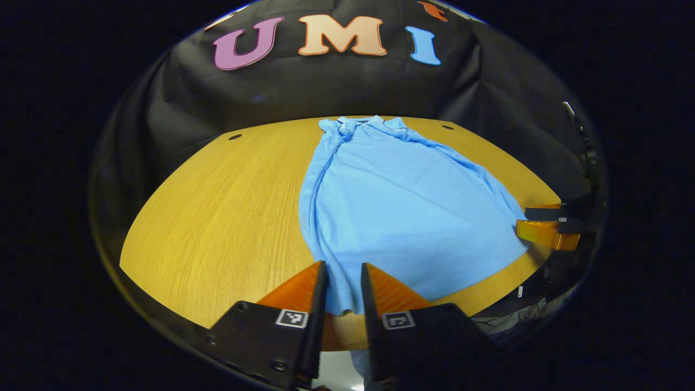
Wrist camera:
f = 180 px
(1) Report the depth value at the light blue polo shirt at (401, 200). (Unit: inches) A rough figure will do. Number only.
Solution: 9
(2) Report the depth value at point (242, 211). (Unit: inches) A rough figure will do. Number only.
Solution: 8
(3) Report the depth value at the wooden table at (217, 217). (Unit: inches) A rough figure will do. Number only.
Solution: 8
